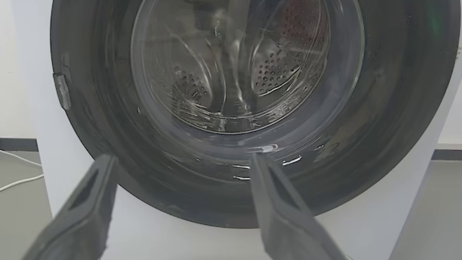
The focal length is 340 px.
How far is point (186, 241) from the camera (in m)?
0.599
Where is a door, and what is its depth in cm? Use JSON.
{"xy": [411, 44], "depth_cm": 39.1}
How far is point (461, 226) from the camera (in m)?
0.873
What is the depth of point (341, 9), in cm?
42.1
